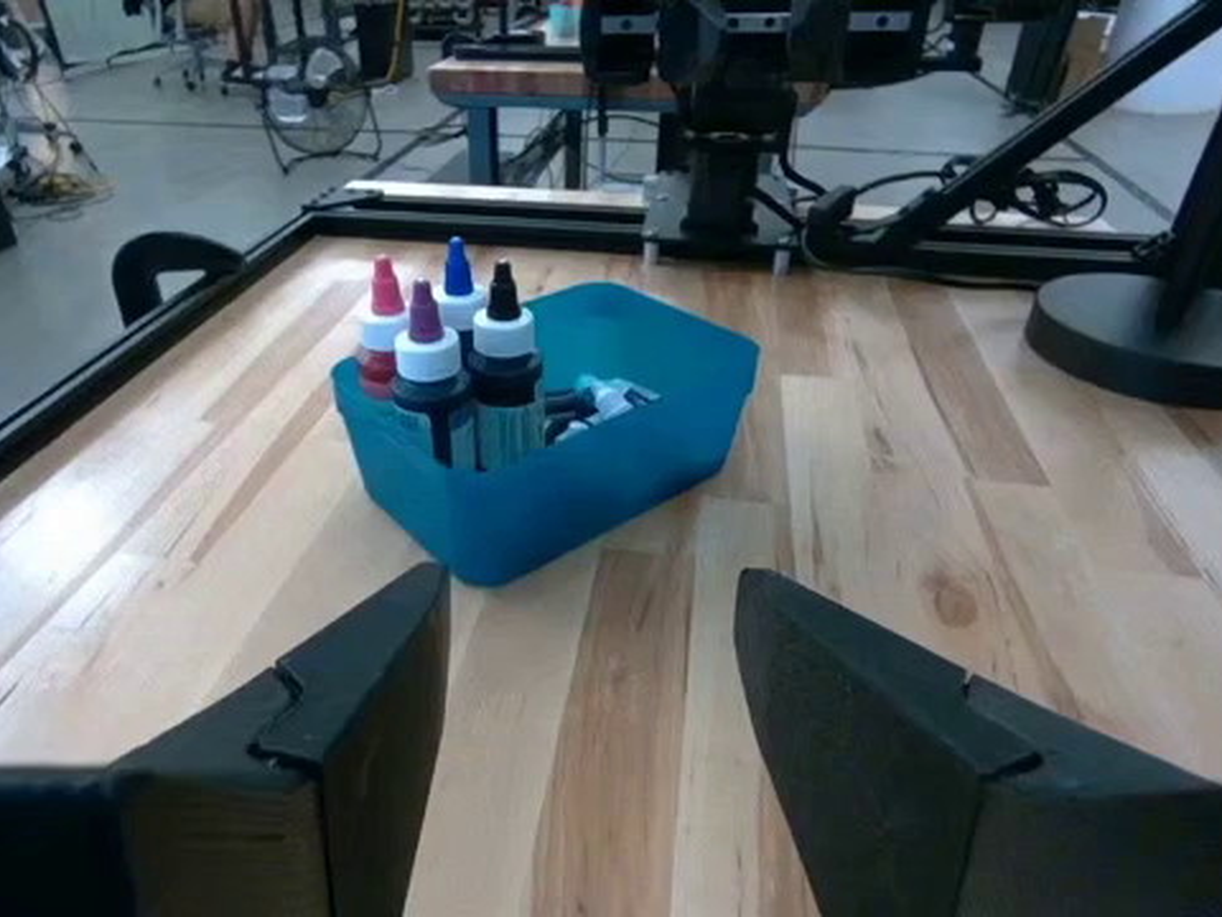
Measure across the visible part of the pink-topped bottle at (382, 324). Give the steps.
True span ~ 6.2 cm
Endpoints: (377, 398), (387, 258)
Apparent span = sqrt((387 - 377)**2 + (398 - 258)**2) = 140 px
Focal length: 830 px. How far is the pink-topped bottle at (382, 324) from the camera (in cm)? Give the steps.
Distance = focal length * true span / apparent span = 830 * 6.2 / 140 = 36.8 cm
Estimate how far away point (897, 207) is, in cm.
72.8
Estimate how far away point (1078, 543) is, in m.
0.38
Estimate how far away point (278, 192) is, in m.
3.58
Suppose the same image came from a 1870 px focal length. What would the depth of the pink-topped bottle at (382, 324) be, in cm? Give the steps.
Distance = focal length * true span / apparent span = 1870 * 6.2 / 140 = 82.8 cm
